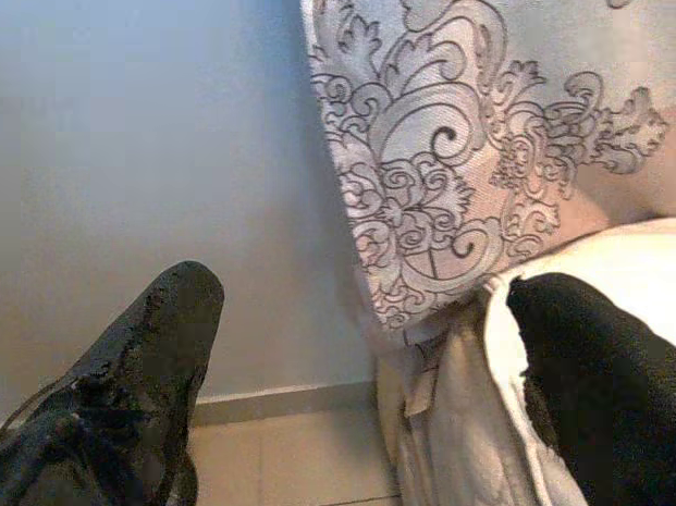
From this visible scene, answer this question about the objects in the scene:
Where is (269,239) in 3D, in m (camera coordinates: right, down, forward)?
(-0.087, -0.016, 0.561)

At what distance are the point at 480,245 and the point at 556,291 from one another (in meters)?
0.261

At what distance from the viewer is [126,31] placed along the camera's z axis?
1.254ft

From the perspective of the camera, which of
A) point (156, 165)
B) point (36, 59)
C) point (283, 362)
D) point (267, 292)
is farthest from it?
point (283, 362)

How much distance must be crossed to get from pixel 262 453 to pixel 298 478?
3.29 inches

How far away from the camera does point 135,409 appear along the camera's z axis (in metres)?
0.064

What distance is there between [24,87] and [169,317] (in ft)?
1.456

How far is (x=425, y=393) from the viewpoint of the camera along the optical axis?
509mm

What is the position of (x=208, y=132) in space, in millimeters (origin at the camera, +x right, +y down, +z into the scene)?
(-133, -123, 453)

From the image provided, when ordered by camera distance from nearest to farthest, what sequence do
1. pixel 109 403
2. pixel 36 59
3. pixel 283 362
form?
1. pixel 109 403
2. pixel 36 59
3. pixel 283 362

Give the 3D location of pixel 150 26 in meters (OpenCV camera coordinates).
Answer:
(-0.162, -0.196, 0.383)

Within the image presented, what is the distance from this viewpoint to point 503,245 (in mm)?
349

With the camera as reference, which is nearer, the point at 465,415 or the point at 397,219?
the point at 397,219

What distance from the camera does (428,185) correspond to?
0.307m

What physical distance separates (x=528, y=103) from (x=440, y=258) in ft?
0.404

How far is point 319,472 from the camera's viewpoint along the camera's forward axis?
829 millimetres

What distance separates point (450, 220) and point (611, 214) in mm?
180

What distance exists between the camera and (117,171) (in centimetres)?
47.1

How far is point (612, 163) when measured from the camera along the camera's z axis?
361 mm

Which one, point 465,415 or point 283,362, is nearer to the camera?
point 465,415

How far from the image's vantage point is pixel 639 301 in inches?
13.04

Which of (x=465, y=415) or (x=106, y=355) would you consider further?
(x=465, y=415)

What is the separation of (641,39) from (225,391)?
76.9cm
